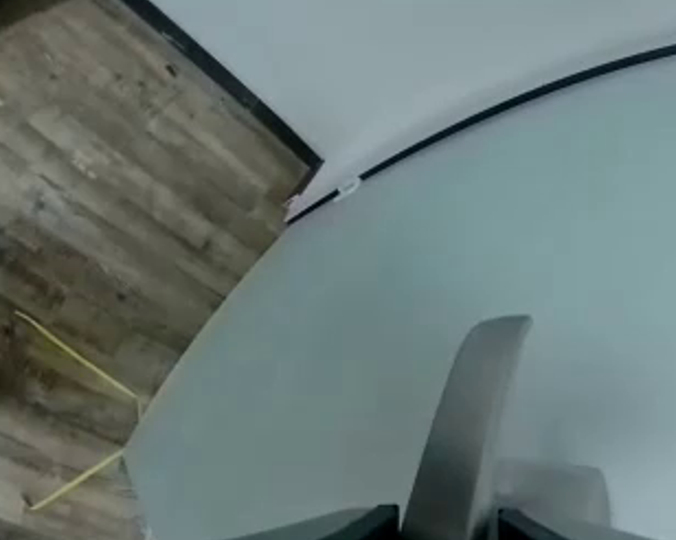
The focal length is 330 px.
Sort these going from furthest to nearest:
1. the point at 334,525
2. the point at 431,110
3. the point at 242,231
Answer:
the point at 242,231
the point at 431,110
the point at 334,525

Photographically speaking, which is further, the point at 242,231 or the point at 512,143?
the point at 242,231

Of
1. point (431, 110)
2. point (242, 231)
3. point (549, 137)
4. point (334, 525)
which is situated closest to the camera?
point (334, 525)

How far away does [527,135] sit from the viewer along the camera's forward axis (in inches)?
19.44

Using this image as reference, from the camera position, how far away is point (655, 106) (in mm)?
326

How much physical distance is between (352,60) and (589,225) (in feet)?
2.673

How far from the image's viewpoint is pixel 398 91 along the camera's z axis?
0.853m

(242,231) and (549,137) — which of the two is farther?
(242,231)

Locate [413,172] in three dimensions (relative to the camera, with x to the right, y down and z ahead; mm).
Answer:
(148, -208, 695)

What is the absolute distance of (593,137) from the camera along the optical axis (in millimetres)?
375

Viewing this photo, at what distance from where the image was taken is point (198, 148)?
1071 mm

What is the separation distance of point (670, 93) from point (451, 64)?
489 mm

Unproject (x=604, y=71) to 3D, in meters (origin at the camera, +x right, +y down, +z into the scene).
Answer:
(0.433, -0.397, 0.456)

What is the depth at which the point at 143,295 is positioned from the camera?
938 millimetres

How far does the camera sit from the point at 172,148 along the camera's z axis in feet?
3.378

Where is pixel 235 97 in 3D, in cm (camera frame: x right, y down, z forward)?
(-34.5, -55.5, 110.7)

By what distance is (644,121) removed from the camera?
1.053 feet

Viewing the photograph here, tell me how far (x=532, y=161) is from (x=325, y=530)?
20.09 inches

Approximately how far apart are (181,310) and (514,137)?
93.6 centimetres

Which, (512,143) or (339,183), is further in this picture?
(339,183)

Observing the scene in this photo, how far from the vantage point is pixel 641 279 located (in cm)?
19.7

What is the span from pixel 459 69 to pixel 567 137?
402 millimetres

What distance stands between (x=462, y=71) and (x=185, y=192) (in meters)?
0.811
